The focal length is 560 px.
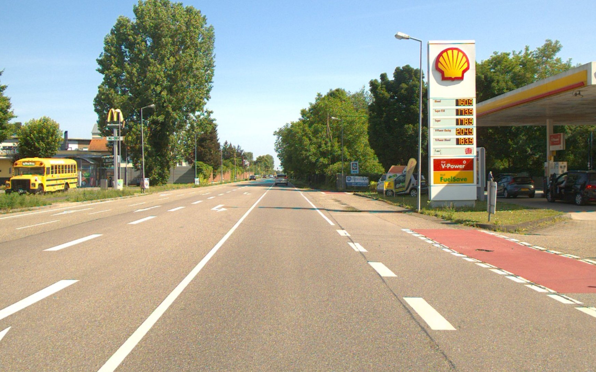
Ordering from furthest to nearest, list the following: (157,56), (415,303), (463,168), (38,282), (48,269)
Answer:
1. (157,56)
2. (463,168)
3. (48,269)
4. (38,282)
5. (415,303)

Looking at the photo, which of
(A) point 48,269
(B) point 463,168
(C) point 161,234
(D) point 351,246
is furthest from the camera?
(B) point 463,168

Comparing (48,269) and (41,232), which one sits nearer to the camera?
(48,269)

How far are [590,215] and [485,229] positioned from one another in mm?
7613

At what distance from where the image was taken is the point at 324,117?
247 feet

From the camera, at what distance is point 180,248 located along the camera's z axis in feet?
37.0

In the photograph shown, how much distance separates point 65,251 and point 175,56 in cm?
7265

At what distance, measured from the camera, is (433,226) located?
1705 centimetres

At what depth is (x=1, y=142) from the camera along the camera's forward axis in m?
32.7

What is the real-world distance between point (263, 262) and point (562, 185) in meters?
23.2

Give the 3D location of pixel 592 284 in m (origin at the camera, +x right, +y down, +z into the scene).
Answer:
(4.25, 1.35, 7.93)

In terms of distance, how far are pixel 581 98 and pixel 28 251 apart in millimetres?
24391

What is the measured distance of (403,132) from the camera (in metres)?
52.1

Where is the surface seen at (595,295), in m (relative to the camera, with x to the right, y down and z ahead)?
(3.91, 1.37, 7.22)

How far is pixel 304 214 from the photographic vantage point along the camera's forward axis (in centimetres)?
2145

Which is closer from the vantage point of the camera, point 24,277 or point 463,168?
point 24,277

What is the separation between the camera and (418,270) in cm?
891

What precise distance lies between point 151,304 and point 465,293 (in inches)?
155

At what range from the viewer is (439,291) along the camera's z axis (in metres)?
7.24

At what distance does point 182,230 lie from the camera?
48.6 feet

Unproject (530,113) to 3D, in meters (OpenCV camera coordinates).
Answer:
(13.81, -4.11, 32.60)

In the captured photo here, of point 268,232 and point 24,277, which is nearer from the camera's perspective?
point 24,277

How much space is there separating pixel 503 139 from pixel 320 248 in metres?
47.9
